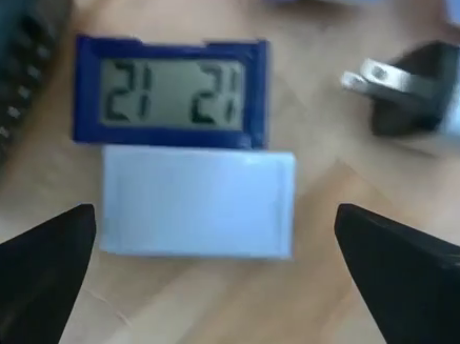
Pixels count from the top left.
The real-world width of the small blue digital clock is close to 3.1 cm.
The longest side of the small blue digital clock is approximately 5.9 cm.
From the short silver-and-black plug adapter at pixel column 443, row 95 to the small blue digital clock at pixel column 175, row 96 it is 7.6 cm.
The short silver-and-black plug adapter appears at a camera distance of 9.4 cm.
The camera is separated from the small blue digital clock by 10.7 cm.
